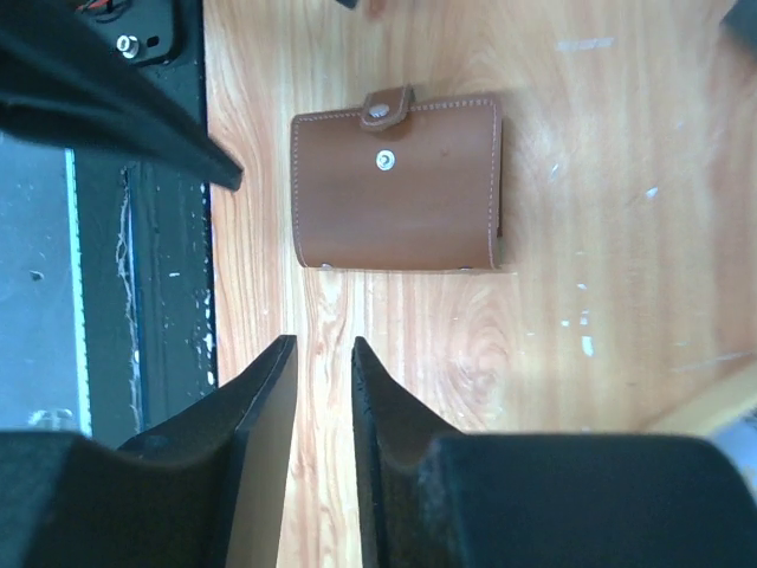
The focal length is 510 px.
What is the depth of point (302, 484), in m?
0.298
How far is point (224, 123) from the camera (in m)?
0.310
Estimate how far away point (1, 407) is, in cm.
42.5
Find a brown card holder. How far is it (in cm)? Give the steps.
Pixel: (395, 160)
Edges: (291, 176), (499, 180)
Size in the image = √((499 - 291)² + (180 - 176)²) = 208 px
True size ≈ 10.3 cm
Distance = focal length × true size / size in the image = 510 × 10.3 / 208 = 25.3 cm
